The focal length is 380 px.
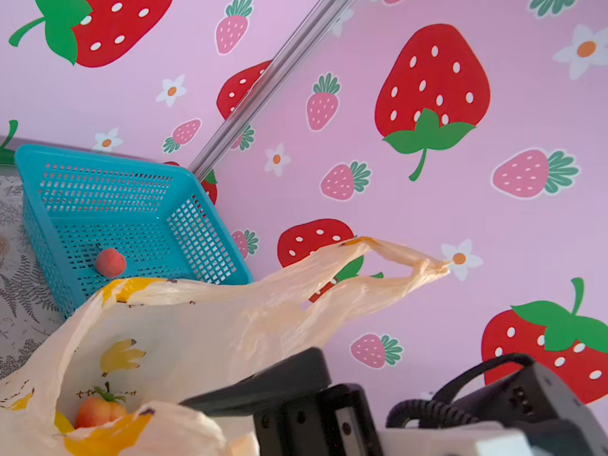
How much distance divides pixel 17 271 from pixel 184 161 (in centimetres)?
50.4

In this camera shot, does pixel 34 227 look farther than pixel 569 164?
No

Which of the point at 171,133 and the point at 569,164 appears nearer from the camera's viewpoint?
the point at 569,164

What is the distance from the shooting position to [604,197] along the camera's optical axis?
0.66 m

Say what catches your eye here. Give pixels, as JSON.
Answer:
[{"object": "free handle", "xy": [382, 267]}]

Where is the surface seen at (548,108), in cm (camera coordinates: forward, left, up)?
(67.9, -33.9, 15.4)

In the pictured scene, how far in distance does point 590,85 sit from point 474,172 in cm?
16.1

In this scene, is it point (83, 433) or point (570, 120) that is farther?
point (570, 120)

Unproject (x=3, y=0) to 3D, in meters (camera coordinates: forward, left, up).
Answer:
(0.402, 0.342, 0.244)

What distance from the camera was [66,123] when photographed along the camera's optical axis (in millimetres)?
574

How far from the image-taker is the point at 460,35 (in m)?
0.72

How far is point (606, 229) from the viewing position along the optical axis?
654 millimetres

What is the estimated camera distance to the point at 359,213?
788 millimetres

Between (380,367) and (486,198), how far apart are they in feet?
1.09

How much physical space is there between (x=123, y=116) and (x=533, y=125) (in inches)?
25.68

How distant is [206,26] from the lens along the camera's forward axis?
0.64 m

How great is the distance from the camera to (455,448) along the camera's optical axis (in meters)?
0.15

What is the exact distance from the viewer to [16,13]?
41.9 centimetres
